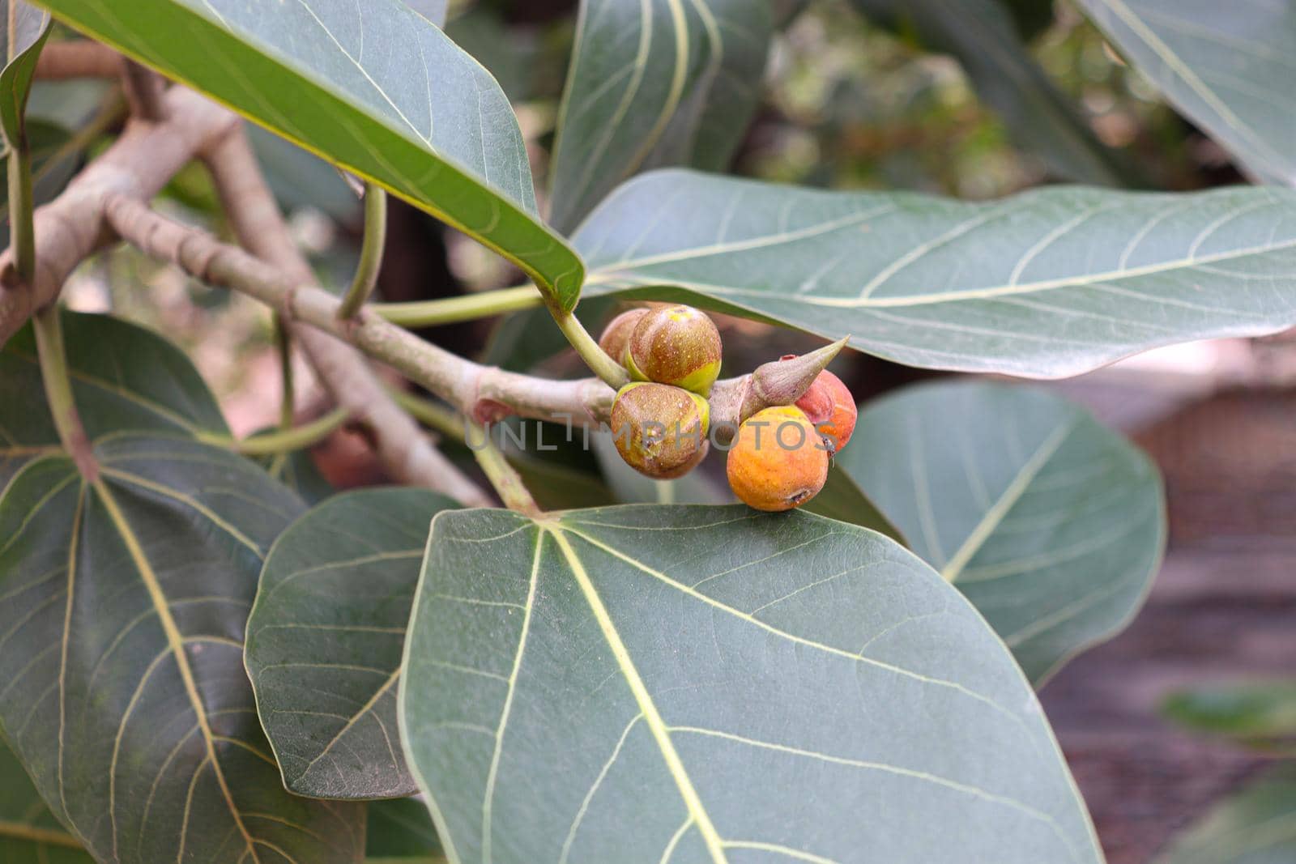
The width of the orange ripe fig @ 778,460 is 1.7 centimetres.
The z-distance from the camera to the banyan tree branch @ 429,358 is 22.7 centimetres.
The green unripe fig @ 660,429 measures 1.6 centimetres across.
Tip to tip, the cluster of figs measures about 4.0 centimetres.
The vector from the green unripe fig @ 660,429 to the orange ripe fig @ 778,460 has a length of 1.9 centimetres.
